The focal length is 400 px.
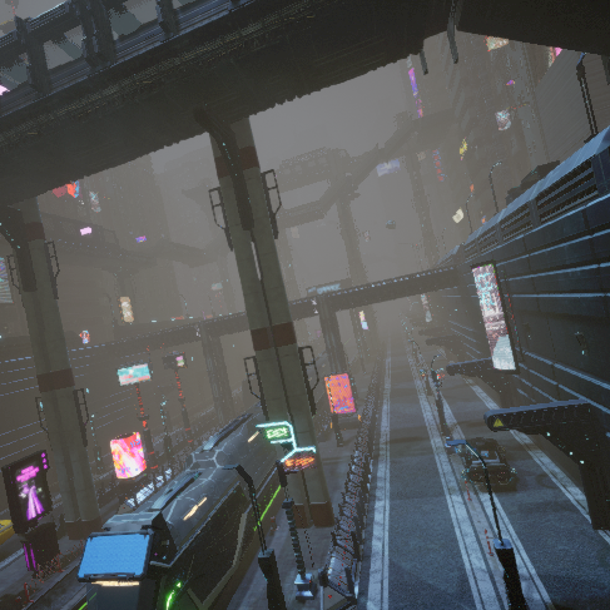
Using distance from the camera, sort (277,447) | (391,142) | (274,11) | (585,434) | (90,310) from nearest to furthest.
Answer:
(274,11)
(585,434)
(277,447)
(90,310)
(391,142)

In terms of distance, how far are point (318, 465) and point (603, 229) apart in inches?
581

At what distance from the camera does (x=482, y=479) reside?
20.7 m

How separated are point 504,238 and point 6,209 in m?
28.6

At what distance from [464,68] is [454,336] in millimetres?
40711

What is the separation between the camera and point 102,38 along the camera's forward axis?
14.9 m

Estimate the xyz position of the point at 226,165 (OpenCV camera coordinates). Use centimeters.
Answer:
(-409, -703, 2025)

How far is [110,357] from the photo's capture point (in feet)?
151

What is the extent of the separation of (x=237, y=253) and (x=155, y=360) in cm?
4027

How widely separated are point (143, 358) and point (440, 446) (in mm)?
40028

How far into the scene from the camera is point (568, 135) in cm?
3728

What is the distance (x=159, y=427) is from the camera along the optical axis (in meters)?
50.6

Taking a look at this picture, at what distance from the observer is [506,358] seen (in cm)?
2714

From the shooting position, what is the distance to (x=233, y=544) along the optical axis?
672 inches

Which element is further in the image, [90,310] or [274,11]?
[90,310]

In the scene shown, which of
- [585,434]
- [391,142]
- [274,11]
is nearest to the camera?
[274,11]

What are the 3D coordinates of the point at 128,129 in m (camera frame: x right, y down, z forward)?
(-7.99, -7.85, 17.59)

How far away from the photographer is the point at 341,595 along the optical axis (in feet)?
46.4

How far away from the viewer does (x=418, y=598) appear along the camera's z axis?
14.0m

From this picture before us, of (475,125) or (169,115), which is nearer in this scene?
(169,115)

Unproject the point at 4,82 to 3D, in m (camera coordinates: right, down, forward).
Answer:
(-14.94, -11.03, 18.96)

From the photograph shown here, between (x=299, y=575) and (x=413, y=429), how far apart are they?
18568mm

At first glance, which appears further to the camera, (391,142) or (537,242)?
(391,142)
